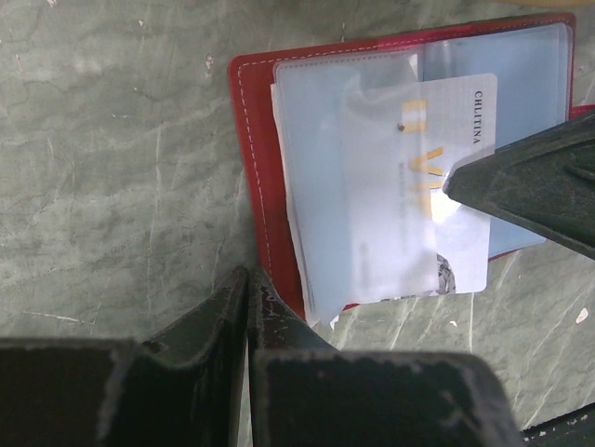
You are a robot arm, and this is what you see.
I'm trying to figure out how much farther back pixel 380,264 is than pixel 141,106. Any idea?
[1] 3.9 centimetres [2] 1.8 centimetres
1
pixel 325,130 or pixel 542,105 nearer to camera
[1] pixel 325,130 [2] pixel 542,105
1
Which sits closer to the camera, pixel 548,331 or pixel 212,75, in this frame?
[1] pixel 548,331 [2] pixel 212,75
2
